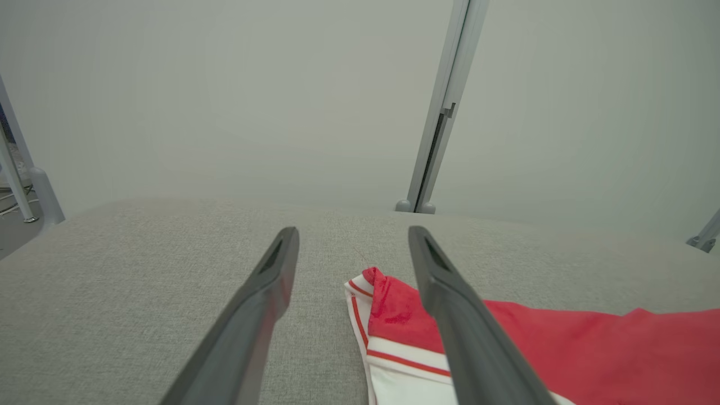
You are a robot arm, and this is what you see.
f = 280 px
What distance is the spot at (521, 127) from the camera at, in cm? 68 cm
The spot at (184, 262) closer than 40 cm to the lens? Yes
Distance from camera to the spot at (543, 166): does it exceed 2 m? No
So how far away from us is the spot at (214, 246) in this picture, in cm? 29 cm
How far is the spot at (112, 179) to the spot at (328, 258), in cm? 73 cm
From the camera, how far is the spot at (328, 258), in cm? 29 cm
